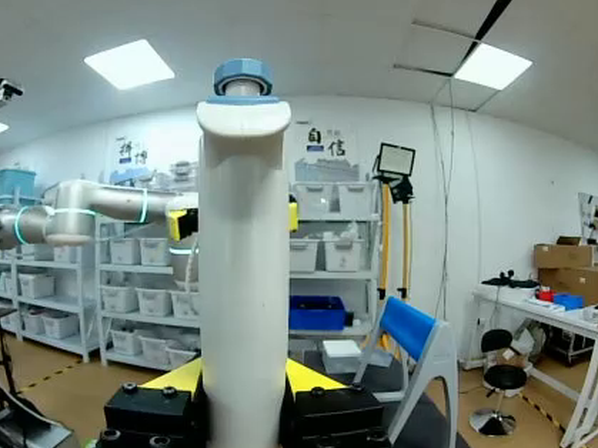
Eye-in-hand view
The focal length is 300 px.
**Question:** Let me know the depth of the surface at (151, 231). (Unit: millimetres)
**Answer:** 2675mm

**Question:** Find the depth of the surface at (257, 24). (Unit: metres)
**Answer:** 1.760m

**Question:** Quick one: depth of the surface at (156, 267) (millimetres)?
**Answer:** 2179mm

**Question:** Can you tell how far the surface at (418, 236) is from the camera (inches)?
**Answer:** 106.7in

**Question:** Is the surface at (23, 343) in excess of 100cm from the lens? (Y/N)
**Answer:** Y

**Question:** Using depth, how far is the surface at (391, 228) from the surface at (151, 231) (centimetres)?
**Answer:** 226.8cm

